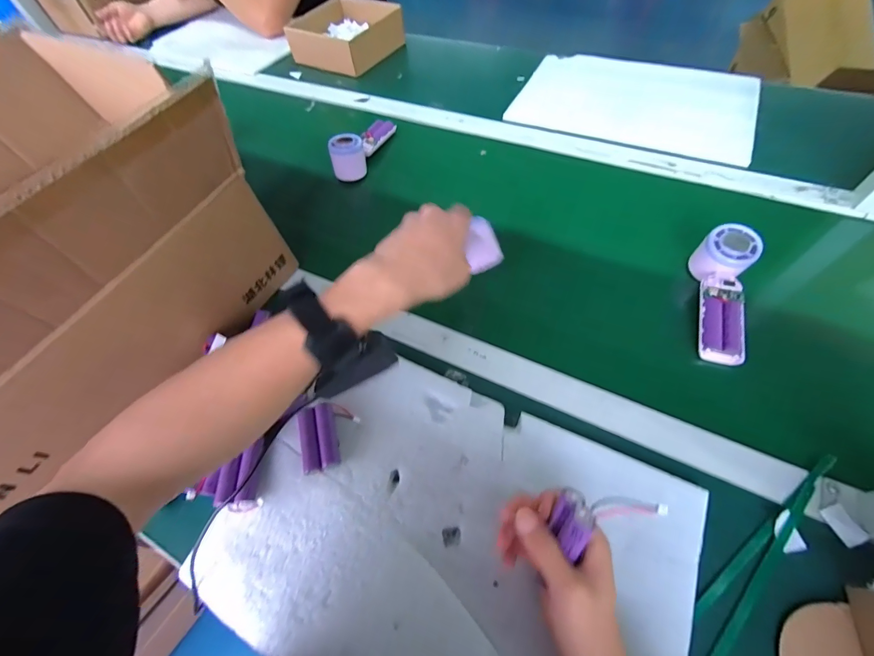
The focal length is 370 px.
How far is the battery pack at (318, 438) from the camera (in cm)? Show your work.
Opposite edges: (314, 405), (321, 470)
Physical size: about 6.8 cm
Apparent size = sqrt((321 - 314)^2 + (470 - 405)^2) = 65 px
Distance = focal length * physical size / apparent size = 370 * 6.8 / 65 = 38.7 cm
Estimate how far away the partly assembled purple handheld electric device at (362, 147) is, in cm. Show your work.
Opposite edges: (328, 152), (396, 128)
Physical size: about 12.8 cm
Apparent size = sqrt((396 - 328)^2 + (152 - 128)^2) = 72 px
Distance = focal length * physical size / apparent size = 370 * 12.8 / 72 = 65.8 cm
